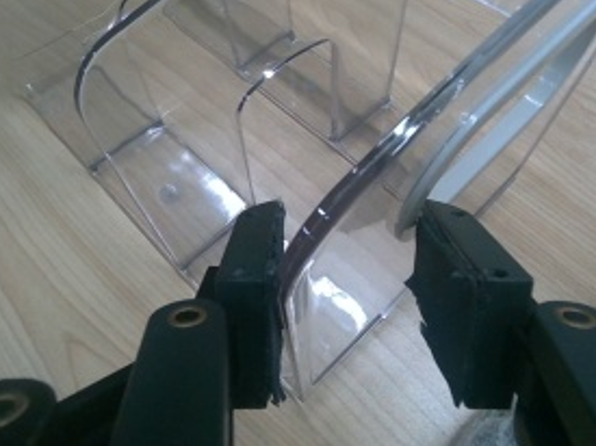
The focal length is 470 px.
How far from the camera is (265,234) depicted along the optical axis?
0.290 feet

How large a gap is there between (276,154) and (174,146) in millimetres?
56

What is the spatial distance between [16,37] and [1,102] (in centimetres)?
5.6

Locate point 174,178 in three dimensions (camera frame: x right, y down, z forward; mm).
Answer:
(-64, -23, 245)

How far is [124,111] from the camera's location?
269 millimetres

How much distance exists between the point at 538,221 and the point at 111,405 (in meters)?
0.21

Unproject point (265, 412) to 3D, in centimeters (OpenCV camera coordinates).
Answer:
(-1.3, 7.6, 19.0)

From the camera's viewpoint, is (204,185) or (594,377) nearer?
(594,377)

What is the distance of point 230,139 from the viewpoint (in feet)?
0.84

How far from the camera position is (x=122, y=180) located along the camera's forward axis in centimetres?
24.6

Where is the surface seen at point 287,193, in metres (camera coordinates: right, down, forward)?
(-0.005, -0.015, 0.238)

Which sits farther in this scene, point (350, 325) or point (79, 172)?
point (79, 172)

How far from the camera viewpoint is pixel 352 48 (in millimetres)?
285

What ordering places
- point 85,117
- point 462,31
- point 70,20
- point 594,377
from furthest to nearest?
point 70,20 → point 462,31 → point 85,117 → point 594,377

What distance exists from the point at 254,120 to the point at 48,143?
11.4cm

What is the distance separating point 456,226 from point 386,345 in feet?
0.40

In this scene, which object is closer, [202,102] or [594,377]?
[594,377]

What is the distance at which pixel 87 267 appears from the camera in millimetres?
224

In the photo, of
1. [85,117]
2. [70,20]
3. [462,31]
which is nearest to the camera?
[85,117]

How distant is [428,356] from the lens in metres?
0.20

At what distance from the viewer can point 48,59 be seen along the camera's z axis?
292 mm

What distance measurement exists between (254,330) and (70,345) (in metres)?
0.17

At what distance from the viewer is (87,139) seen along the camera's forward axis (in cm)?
26.1
